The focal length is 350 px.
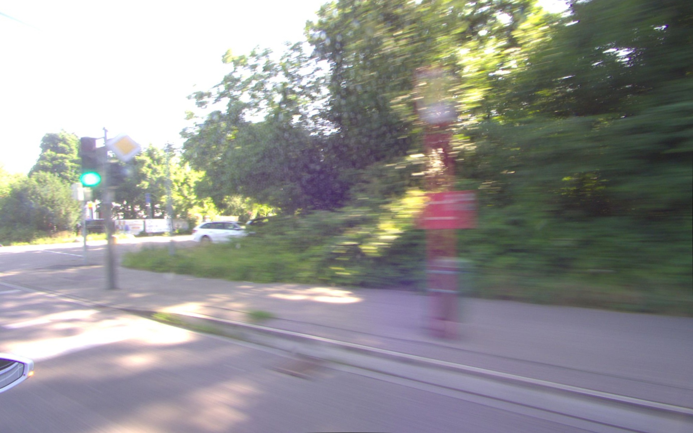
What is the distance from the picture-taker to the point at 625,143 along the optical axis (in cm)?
708

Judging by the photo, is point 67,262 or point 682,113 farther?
point 67,262

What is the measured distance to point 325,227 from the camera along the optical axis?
997cm

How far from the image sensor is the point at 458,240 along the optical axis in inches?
290

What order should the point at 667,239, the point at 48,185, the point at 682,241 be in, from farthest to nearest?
the point at 48,185 → the point at 667,239 → the point at 682,241

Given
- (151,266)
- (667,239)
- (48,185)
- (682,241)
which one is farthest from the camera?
(48,185)

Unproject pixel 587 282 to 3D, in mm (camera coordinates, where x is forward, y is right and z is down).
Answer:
(6182, 4198, 1002)

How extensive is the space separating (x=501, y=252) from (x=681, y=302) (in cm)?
272

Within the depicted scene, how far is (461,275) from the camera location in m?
4.12

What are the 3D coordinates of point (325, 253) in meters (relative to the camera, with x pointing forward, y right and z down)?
(8.80, -0.54, 0.72)

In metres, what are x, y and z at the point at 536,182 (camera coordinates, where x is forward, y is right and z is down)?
(6.48, 3.46, -0.72)

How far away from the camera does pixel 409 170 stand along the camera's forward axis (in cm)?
1087

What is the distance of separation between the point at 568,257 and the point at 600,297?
3.30ft

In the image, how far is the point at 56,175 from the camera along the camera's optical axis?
2771 centimetres

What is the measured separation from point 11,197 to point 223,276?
1061 inches

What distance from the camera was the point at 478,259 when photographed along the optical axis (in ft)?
22.3

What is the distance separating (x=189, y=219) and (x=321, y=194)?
20.0 m

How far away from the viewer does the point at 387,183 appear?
1121cm

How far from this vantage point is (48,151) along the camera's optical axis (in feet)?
107

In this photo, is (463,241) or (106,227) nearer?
(463,241)

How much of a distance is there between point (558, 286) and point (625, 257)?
57.1 inches

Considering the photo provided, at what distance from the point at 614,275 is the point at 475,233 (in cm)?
245

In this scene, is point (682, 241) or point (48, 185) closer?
point (682, 241)
